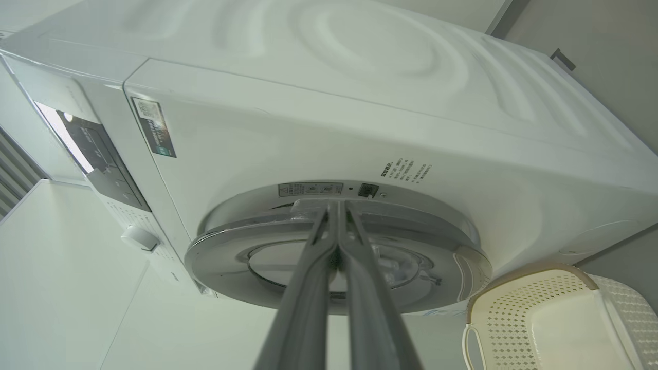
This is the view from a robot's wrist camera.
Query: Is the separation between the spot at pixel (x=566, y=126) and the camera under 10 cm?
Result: no
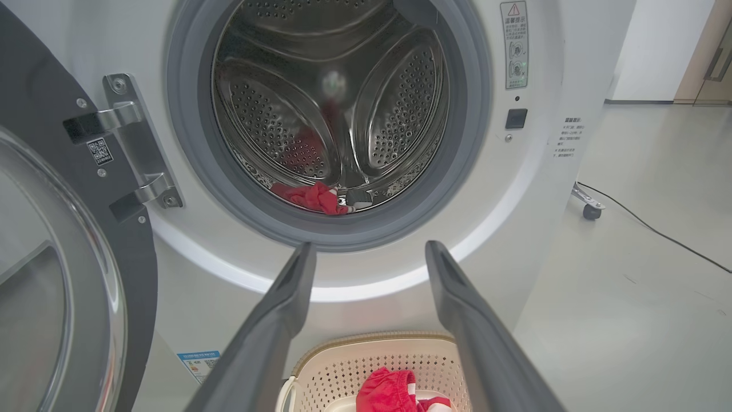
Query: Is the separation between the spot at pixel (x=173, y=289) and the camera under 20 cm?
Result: no
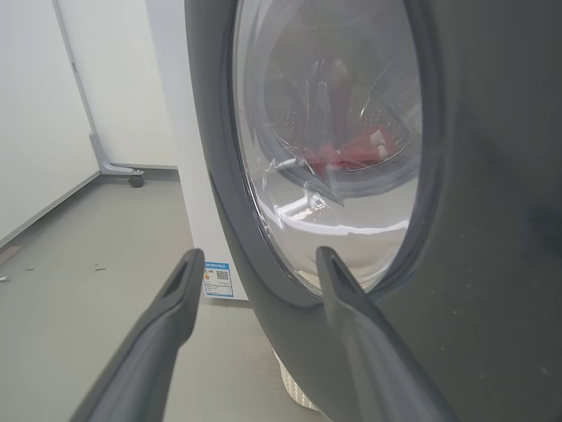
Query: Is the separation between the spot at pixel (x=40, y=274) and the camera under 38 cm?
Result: no
